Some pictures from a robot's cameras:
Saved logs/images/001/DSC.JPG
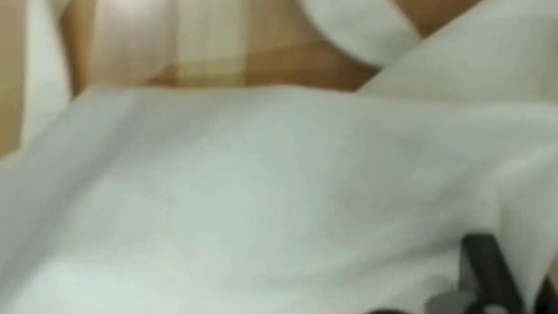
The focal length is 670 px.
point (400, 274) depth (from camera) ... 166mm.
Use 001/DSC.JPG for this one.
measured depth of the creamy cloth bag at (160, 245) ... 186mm.
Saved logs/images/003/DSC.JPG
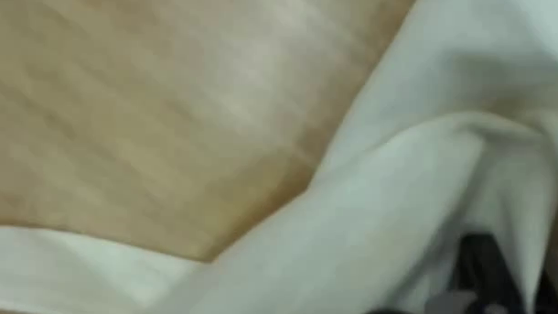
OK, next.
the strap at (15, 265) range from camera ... 182mm.
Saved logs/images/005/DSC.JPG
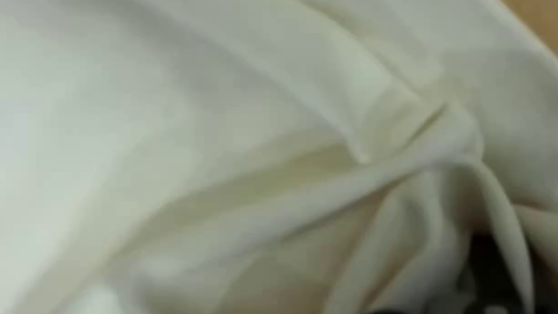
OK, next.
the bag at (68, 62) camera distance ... 164mm.
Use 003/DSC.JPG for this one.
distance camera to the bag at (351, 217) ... 158mm.
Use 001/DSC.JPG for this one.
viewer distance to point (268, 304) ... 179mm.
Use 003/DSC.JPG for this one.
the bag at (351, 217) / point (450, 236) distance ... 25mm.
